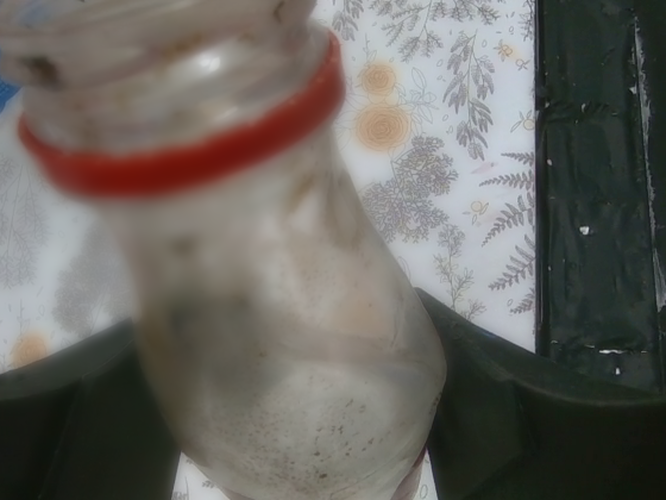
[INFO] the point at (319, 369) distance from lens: 7.9 cm
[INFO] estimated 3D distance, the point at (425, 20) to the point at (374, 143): 11.4 cm
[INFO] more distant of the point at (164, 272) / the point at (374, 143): the point at (374, 143)
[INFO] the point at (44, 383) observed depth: 6.8 cm
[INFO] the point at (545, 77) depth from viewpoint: 34.6 cm
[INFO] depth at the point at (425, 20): 36.9 cm
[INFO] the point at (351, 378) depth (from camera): 8.2 cm
